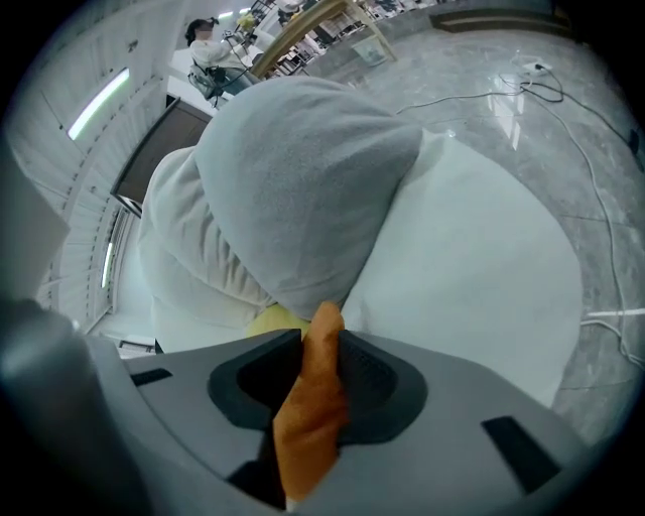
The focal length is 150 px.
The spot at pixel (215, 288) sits 12.0 in from the camera.
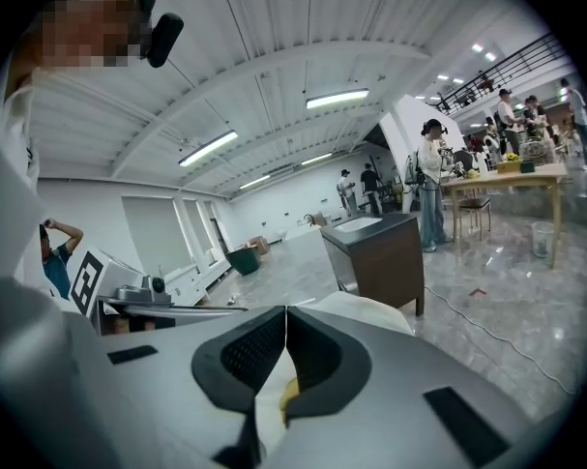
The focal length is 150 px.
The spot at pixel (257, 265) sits 150.1 in from the camera.
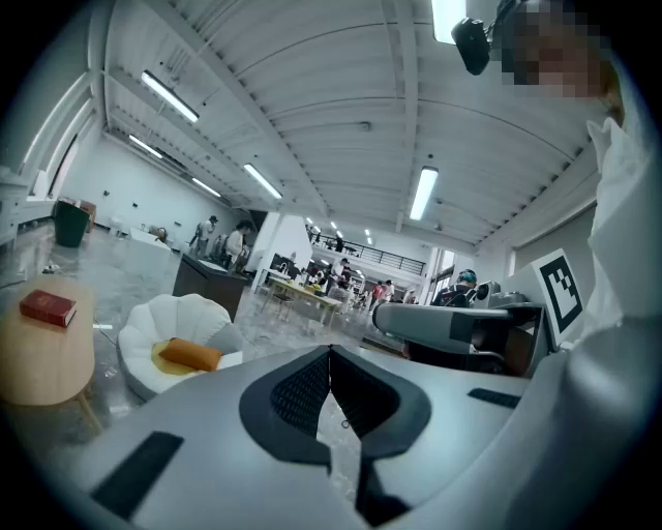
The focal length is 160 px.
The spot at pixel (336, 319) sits 147.3 in from the camera.
